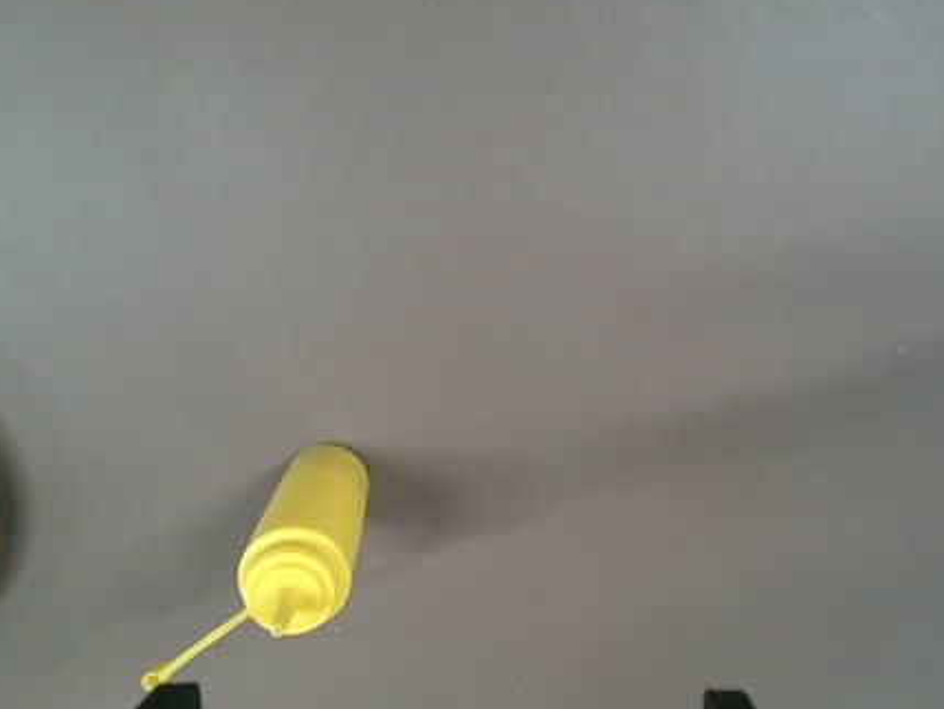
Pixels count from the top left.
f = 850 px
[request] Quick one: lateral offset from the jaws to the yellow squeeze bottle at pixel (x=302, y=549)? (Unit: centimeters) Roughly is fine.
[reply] 8 cm left
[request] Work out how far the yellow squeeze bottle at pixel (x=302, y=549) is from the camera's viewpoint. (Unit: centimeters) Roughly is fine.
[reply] 36 cm
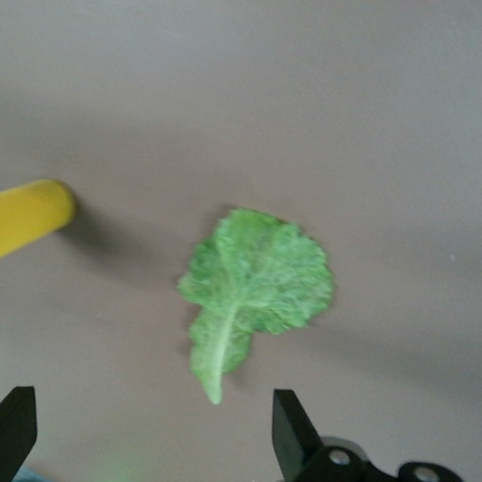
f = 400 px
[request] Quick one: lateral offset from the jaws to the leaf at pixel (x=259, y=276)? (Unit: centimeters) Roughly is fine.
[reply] 7 cm right
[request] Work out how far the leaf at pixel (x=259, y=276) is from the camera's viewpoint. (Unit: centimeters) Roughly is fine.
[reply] 32 cm
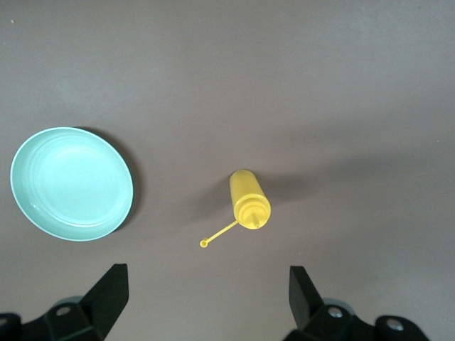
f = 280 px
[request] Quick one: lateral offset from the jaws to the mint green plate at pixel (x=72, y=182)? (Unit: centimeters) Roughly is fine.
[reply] 26 cm left
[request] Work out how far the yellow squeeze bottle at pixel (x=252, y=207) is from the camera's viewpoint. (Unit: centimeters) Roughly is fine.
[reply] 34 cm
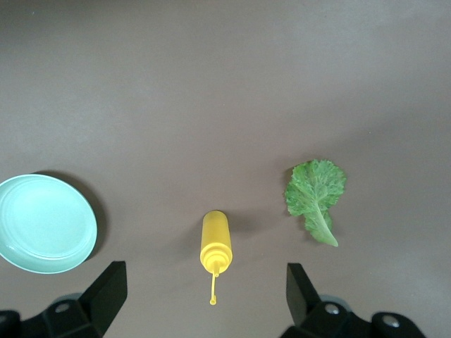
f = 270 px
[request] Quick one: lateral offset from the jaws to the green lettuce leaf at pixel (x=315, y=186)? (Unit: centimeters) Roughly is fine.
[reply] 18 cm right
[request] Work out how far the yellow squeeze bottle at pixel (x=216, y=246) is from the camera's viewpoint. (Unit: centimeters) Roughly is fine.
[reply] 40 cm
